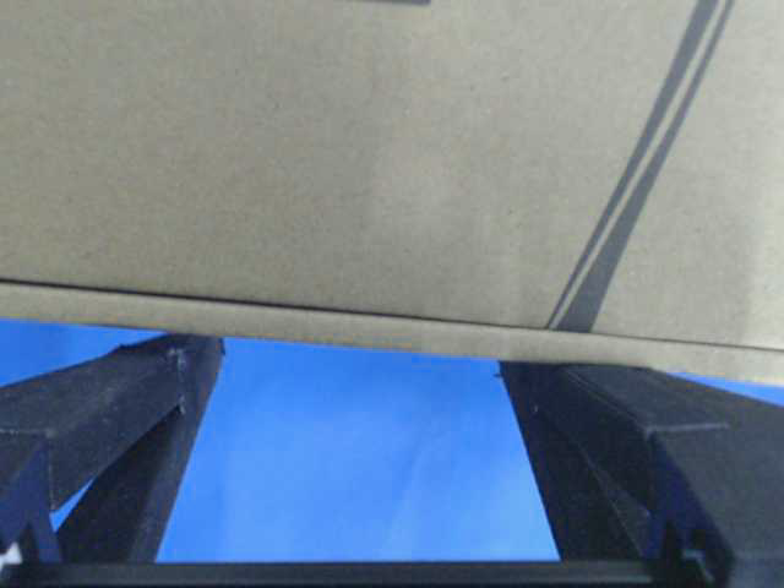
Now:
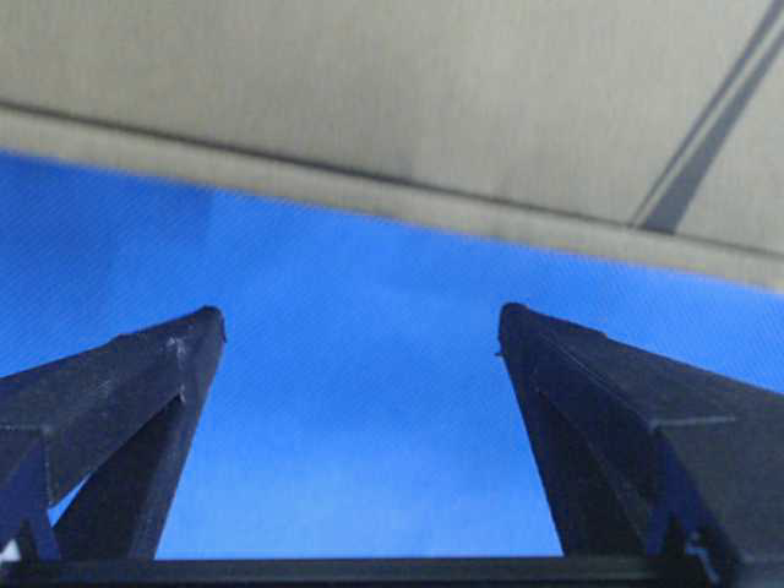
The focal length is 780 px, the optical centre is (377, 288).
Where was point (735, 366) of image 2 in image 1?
hidden
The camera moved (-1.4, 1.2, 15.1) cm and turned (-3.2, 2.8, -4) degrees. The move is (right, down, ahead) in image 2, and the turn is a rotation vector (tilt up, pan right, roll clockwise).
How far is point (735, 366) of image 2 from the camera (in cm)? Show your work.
Same point in image 1: hidden, so can't triangulate
Depth: about 20.0 cm
